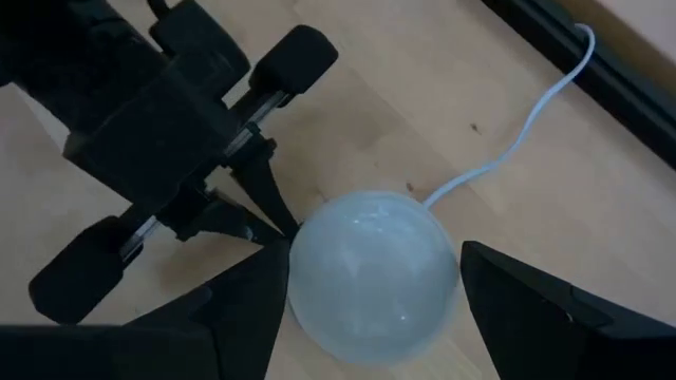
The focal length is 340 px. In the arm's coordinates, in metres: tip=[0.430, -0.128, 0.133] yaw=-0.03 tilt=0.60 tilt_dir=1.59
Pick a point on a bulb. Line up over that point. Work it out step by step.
Bulb: at (306, 285)
Where the gripper would land: (372, 250)
Error right in the picture: about -0.022 m
Error up in the picture: about -0.011 m
Picture right, in the arm's axes = (cos(yaw), sin(yaw)) = (cos(-0.03), sin(-0.03)) = (1.000, -0.030)
Picture up, in the arm's axes = (-sin(yaw), cos(yaw)) = (0.030, 1.000)
Move = error right * picture right + error up * picture up = -0.022 * (1.000, -0.030) + (-0.011) * (0.030, 1.000) = (-0.022, -0.010) m
Goal = tip + move = (0.430, -0.128) + (-0.022, -0.010) = (0.408, -0.138) m
Distance to move = sqrt((-0.022)^2 + (-0.010)^2) = 0.024 m
Lined up before moving (within 0.02 m)? 0.024 >= 0.02, so no
